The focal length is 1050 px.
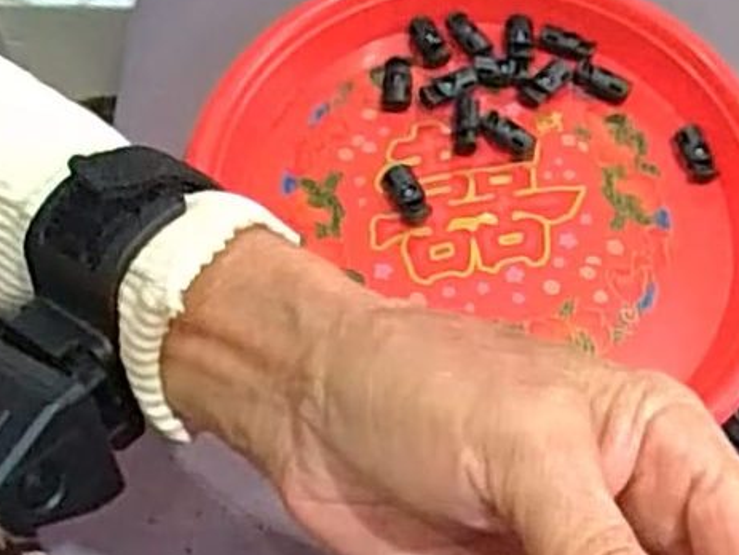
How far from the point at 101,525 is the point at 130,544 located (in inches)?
0.58

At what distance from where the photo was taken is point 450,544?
22.8 centimetres

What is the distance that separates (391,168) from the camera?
18.82 inches

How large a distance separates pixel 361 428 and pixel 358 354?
0.051 feet

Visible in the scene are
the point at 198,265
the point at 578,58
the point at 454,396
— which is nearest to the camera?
the point at 454,396

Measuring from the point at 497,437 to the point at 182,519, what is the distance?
254 millimetres

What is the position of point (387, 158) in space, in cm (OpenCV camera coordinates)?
(0.8, -5.6, 48.6)

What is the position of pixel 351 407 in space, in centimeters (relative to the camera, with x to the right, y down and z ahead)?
(-0.3, 2.6, 21.6)

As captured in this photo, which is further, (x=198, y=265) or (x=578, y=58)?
(x=578, y=58)

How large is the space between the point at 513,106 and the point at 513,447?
328 mm

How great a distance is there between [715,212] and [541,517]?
0.32 metres

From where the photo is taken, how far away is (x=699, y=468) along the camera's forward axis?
8.03 inches

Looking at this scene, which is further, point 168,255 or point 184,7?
point 184,7

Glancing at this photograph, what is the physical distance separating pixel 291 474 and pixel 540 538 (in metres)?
0.06

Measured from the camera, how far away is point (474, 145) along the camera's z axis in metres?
0.48

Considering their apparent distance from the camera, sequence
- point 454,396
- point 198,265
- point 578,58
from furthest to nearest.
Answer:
point 578,58
point 198,265
point 454,396

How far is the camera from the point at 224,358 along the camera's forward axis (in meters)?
0.26

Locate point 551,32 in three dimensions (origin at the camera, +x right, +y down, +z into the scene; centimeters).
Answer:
(9.0, -12.1, 50.9)

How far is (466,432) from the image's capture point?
7.74 inches

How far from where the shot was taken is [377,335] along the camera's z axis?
0.22 m

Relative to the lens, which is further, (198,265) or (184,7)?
(184,7)

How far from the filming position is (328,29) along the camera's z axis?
49.6 centimetres

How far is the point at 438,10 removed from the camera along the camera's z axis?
0.51 meters
